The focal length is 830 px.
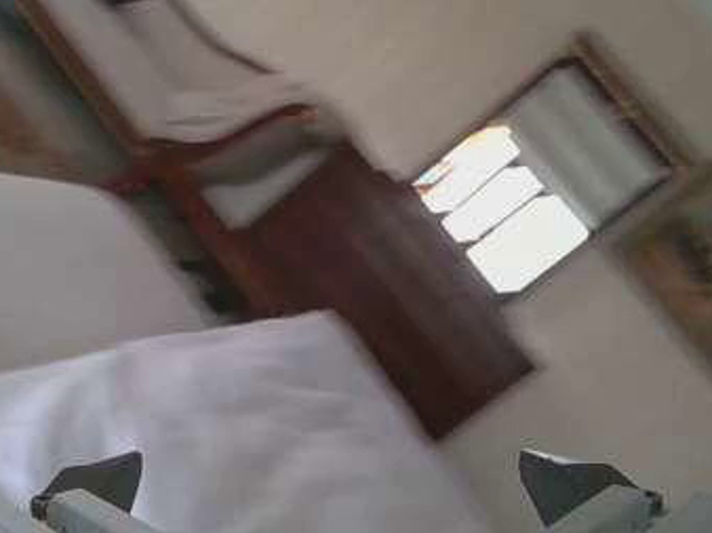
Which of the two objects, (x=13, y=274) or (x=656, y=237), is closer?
(x=13, y=274)

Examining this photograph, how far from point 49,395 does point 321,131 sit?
2448mm

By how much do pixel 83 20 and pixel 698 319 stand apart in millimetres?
2751

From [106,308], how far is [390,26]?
269.9cm

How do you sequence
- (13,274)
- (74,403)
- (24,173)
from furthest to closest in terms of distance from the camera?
1. (24,173)
2. (13,274)
3. (74,403)

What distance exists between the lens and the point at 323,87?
3.730 m

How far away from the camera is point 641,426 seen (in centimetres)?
358.0

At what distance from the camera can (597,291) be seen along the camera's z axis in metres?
3.597

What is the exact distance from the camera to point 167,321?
1.488 metres

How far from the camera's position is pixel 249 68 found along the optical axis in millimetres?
3687

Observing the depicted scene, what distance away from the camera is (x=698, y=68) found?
3.532 metres

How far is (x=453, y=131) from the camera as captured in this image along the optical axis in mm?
3663

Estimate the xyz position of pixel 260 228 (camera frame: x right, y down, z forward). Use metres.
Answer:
(-0.385, -0.150, 3.302)

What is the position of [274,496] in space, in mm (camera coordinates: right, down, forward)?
(-88, 247, 888)

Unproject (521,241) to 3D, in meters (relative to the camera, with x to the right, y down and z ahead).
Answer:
(0.696, -0.106, 3.608)

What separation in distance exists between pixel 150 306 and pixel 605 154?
256.6cm

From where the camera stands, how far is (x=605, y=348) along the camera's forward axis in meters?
3.596

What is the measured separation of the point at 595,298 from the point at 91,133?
2.233 metres

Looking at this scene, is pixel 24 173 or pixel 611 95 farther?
pixel 611 95

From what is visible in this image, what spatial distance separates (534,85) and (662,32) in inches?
21.80

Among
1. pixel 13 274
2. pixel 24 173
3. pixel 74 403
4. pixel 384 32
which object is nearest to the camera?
pixel 74 403

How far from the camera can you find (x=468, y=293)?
3.211 meters

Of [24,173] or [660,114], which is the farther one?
[660,114]
